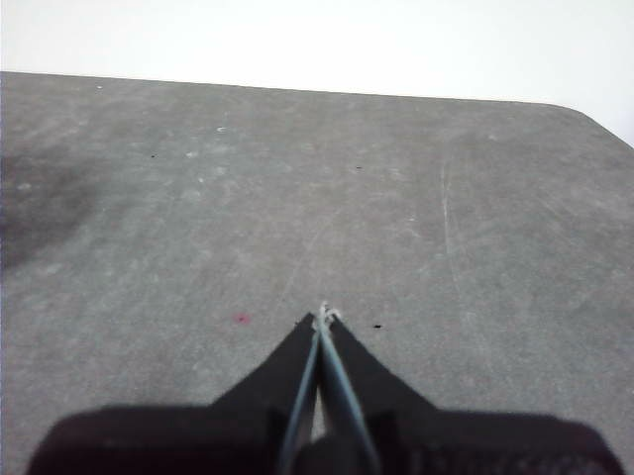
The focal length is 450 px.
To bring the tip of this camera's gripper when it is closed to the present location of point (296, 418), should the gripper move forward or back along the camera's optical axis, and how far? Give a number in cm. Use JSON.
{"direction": "back", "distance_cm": 4.7}

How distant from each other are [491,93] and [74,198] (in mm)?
627

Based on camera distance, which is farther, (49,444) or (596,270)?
(596,270)

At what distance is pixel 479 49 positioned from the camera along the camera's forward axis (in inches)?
27.32

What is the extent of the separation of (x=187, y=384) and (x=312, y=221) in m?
0.19

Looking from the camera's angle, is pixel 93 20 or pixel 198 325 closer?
pixel 198 325

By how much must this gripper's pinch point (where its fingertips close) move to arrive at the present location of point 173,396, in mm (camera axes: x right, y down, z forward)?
(-82, 61, 110)

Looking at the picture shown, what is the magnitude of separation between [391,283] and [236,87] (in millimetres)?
520

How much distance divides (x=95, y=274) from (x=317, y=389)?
255 mm

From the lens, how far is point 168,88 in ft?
2.29

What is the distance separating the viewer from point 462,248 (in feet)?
1.25

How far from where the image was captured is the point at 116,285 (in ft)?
1.03

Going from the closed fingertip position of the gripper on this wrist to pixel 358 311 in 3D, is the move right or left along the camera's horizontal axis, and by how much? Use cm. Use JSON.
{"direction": "right", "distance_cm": 2.3}

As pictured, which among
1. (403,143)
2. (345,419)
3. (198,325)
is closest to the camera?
(345,419)

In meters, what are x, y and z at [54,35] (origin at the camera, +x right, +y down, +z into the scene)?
(-0.417, -0.311, 0.690)

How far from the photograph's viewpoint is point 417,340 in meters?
0.29

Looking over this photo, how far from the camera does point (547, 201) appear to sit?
462 mm

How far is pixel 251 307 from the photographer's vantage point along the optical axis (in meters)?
0.30

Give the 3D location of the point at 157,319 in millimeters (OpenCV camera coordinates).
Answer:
(-109, 54, 290)

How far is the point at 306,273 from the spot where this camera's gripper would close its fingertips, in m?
0.21

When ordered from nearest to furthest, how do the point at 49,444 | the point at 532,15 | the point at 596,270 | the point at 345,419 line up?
the point at 49,444, the point at 345,419, the point at 596,270, the point at 532,15

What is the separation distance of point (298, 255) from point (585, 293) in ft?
0.73

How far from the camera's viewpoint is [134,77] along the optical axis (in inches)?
28.58

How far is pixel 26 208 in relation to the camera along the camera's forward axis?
38.6 cm

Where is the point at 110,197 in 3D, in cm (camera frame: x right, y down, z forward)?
(-19.7, -3.6, 41.2)

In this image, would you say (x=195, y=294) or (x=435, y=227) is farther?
(x=435, y=227)

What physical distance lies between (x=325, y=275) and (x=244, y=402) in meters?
0.26
